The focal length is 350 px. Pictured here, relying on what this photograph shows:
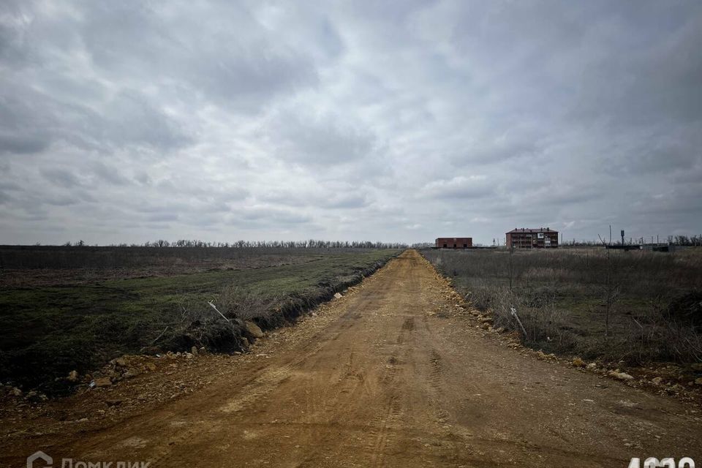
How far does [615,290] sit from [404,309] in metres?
7.71

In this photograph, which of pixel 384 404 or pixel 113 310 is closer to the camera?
pixel 384 404

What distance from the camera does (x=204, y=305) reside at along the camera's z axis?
11.9 m

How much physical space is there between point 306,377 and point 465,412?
2.78 meters

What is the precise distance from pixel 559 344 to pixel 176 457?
793 centimetres

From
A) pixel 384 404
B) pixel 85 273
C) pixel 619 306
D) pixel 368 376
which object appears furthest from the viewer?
pixel 85 273

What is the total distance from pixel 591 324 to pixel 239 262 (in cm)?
4136

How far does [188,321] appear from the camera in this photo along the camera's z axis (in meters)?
9.33

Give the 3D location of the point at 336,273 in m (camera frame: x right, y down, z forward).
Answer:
(-1.08, 2.97, 26.53)

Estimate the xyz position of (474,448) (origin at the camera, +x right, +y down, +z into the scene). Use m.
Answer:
(1.35, 2.34, 3.80)

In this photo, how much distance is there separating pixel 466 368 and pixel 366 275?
21.3 metres

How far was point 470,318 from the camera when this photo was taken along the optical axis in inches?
456

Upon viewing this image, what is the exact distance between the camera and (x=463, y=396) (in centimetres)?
532

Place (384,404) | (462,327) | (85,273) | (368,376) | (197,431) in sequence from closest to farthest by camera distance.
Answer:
(197,431)
(384,404)
(368,376)
(462,327)
(85,273)

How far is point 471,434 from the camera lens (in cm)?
412

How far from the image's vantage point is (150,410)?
4902mm

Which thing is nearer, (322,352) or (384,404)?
(384,404)

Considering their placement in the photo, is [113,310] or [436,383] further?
[113,310]

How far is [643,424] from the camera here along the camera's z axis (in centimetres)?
433

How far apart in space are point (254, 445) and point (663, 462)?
4237 millimetres

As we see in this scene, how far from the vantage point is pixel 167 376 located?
6441 millimetres

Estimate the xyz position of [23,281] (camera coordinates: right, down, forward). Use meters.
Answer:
(-19.98, 2.88, 21.33)

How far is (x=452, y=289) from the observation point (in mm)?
18609
